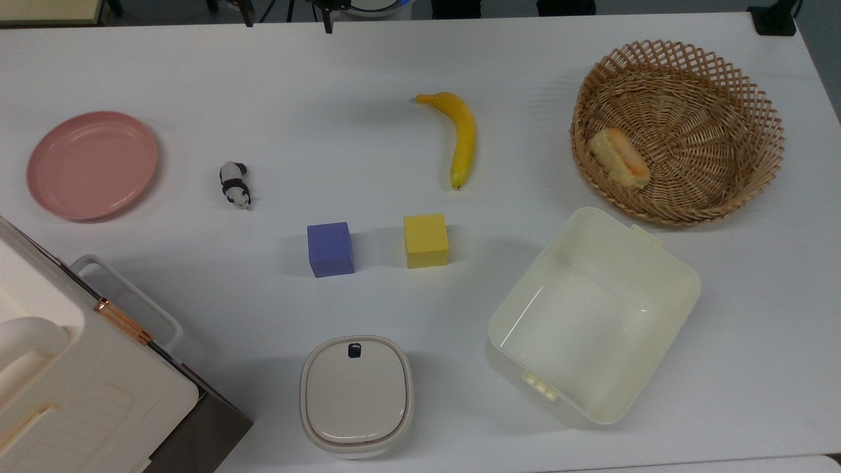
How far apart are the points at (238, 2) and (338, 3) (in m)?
0.113
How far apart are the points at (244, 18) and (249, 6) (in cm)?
1.3
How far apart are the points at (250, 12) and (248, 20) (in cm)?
0.9
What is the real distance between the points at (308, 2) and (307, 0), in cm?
0.3
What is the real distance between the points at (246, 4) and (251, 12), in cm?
2.2
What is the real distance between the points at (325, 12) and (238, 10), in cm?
10.2
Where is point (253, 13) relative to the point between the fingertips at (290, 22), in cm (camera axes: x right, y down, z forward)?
-4.2, -1.0, -0.2
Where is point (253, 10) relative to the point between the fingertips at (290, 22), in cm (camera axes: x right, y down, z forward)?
-4.2, -1.2, -0.6
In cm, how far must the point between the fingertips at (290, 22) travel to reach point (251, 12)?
4.5
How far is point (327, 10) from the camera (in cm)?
63.9
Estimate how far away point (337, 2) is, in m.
0.628
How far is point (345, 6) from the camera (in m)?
0.632
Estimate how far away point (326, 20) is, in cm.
65.7
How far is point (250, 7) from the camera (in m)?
0.667
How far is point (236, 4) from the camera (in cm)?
64.4
